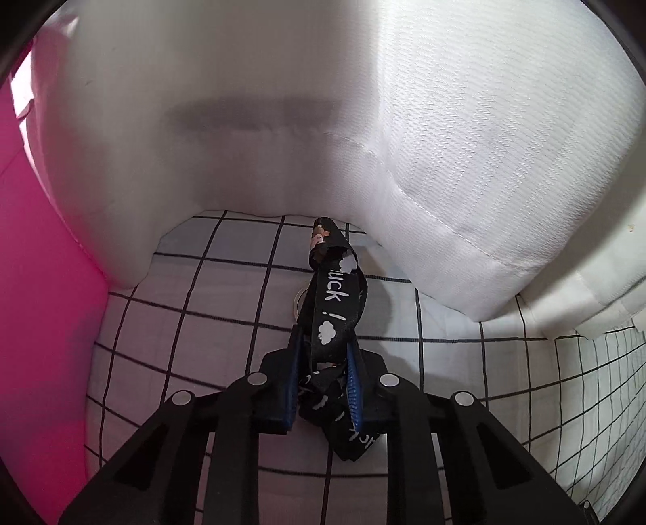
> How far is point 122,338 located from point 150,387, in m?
Roughly 0.04 meters.
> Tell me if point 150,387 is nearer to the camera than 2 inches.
No
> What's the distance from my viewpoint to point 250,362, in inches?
That's 5 inches.
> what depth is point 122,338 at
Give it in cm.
It's 11 centimeters away.
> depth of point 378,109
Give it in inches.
The depth is 4 inches.
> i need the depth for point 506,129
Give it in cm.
Estimated at 5 centimeters.
